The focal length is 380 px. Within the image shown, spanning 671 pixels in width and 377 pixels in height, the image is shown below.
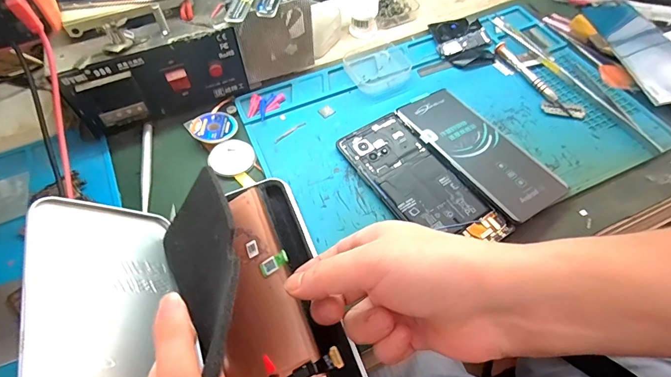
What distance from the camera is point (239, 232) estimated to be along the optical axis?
0.298 m

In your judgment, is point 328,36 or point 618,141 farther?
point 328,36

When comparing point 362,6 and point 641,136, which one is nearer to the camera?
point 641,136

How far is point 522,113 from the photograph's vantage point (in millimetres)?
388

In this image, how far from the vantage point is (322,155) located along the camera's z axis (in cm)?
37.1

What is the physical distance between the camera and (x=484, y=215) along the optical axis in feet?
1.050

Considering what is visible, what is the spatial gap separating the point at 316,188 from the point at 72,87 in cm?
23.0

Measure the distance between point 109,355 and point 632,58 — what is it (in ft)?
1.961

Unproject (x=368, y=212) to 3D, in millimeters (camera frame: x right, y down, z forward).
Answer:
(29, 21, 335)

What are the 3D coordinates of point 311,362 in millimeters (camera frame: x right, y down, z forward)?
(-15, 111, 240)

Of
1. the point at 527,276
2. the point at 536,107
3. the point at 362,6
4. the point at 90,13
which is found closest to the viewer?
the point at 527,276

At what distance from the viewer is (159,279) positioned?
11.57 inches

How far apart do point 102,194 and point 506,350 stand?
1.150 feet

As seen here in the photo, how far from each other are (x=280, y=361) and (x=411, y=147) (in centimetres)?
21.9

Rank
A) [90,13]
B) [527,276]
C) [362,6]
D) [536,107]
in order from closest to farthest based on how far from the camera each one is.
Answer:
[527,276] → [90,13] → [536,107] → [362,6]

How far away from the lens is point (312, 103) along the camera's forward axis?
40.9 cm

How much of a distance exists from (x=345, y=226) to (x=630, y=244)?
0.197m

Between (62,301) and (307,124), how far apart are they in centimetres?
25.1

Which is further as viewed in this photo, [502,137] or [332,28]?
[332,28]

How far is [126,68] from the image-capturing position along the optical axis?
0.339m

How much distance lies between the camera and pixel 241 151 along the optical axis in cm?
37.4

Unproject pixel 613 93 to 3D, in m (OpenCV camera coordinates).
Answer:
(0.293, -0.100, 0.401)

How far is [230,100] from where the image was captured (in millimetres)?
412
